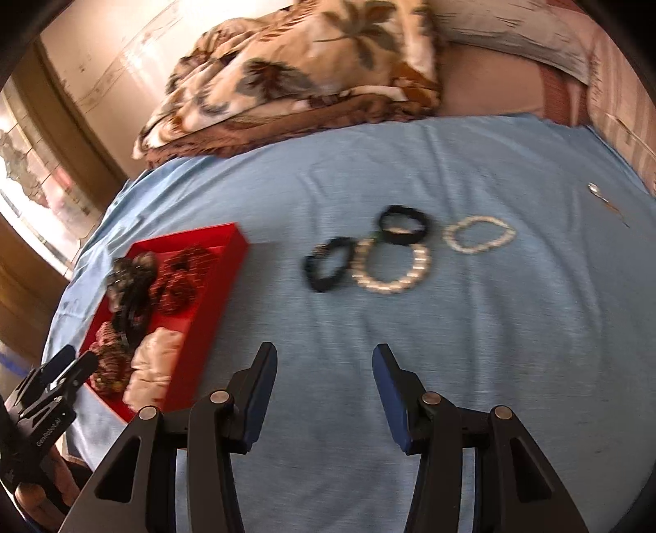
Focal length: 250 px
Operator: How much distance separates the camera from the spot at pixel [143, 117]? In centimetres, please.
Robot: 70.0 cm
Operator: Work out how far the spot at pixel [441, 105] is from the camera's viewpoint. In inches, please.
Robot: 13.8 in
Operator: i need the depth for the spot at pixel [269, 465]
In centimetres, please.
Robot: 14.5 cm
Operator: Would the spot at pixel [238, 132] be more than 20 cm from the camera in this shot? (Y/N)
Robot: Y
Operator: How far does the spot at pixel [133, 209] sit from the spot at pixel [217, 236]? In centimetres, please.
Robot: 48.7 cm
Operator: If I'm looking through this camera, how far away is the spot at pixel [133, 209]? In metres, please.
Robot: 0.524 m
